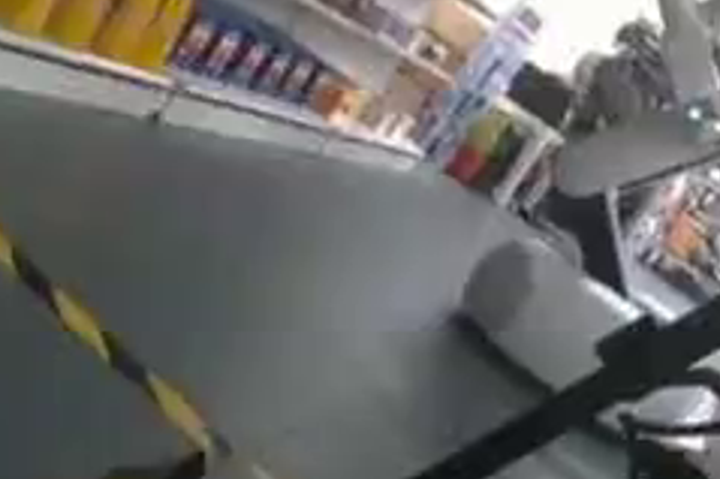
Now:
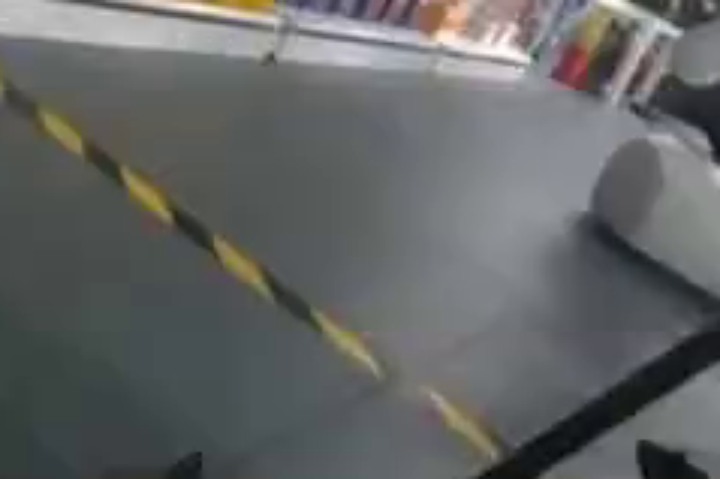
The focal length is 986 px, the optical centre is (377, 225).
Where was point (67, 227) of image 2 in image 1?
out of view
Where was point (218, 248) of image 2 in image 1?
[59, 302]
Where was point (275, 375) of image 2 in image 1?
[94, 440]
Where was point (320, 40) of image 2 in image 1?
[211, 107]
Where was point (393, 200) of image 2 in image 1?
[258, 274]
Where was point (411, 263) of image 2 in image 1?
[265, 339]
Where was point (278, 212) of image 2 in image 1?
[132, 272]
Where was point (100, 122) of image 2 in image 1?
out of view
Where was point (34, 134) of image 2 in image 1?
out of view
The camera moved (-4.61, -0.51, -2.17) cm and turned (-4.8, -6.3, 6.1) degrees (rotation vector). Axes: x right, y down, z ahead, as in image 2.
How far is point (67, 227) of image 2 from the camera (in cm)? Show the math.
Match in image 1: out of view, so can't triangulate
Depth ≈ 112.8 cm
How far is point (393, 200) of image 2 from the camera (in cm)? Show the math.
Match in image 1: (258, 274)
Lens distortion: small
Corrected for the turn = (258, 274) rotated by (4.8, 6.3, -6.1) degrees = (368, 198)
Shift in x = 368 - 393 = -25 px
Pixels from centre = 368 - 377 = -9 px
Depth = (focal length * move right - pixels from centre * move ahead) / shift = (986 * (-4.61) - (-9) * (-2.17)) / (-25) = (-4545.46 - 19.53) / (-25) = -4564.99 / (-25) = 182.6 cm
